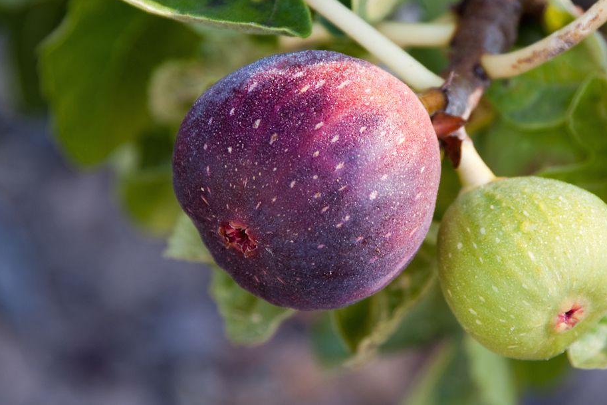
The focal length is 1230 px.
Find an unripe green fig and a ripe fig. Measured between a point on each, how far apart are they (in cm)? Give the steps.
Unripe green fig: at (531, 265), depth ≈ 21.8 cm
Ripe fig: at (309, 177), depth ≈ 20.7 cm
Gap in the image plane ≈ 4.2 cm
Depth gap = 21.8 - 20.7 = 1.1 cm
Straight-line distance = sqrt(gap in the image plane^2 + depth gap^2) = sqrt(4.2^2 + 1.1^2) = 4.3 cm
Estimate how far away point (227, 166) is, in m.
0.211
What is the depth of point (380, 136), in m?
0.211
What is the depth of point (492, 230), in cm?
22.2
